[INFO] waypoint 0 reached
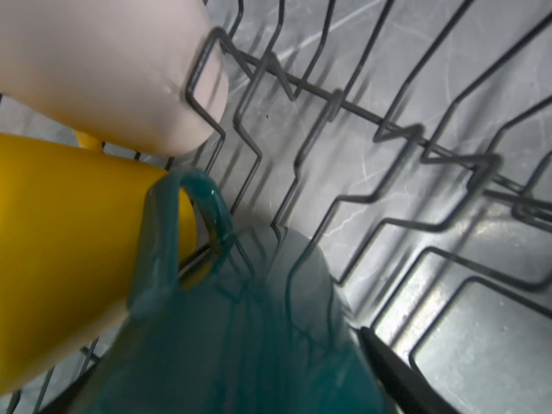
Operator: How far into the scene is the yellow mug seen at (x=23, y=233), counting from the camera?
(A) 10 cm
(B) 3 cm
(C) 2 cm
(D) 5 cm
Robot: D
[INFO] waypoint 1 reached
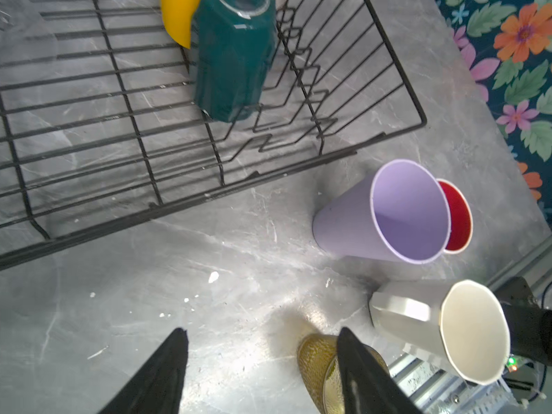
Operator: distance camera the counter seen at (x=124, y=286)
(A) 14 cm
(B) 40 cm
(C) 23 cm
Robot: C
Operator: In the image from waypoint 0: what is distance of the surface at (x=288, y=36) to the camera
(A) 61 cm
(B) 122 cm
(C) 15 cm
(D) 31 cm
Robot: C
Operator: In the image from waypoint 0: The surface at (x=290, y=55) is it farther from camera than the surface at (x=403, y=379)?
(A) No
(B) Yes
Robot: B
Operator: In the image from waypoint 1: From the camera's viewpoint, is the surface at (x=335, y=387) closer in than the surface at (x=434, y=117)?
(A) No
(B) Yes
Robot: B
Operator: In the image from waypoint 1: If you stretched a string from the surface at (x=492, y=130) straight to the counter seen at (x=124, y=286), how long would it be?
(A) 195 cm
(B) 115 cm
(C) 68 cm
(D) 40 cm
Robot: C
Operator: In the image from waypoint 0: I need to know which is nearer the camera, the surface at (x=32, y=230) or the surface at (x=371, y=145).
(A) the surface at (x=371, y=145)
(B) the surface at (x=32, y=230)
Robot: B
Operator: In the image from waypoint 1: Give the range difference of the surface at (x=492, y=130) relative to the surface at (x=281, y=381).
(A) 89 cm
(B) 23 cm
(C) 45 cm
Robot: B
